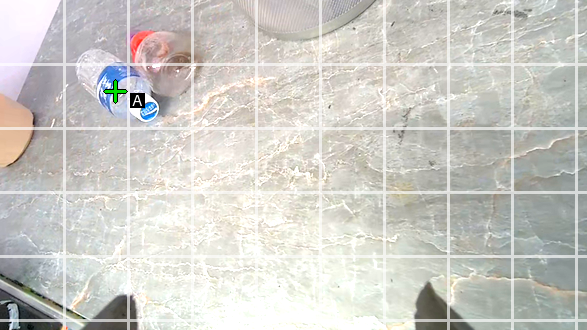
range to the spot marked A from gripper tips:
16.0 inches.
